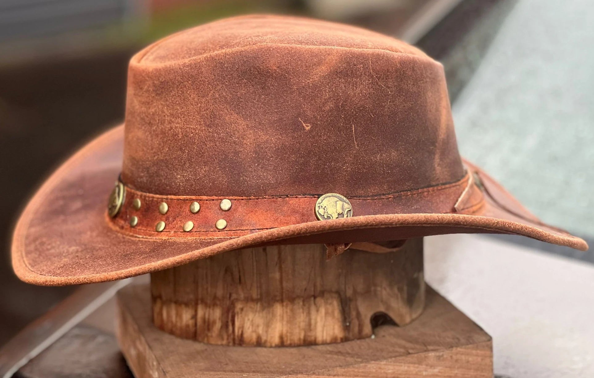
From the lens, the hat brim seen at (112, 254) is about 57.7cm away.
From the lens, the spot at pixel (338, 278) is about 60.0cm away.
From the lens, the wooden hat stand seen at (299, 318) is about 60.2cm away.
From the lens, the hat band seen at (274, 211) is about 55.2cm away.
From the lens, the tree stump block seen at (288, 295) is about 59.6cm away.
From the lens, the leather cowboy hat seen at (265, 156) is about 55.5cm away.
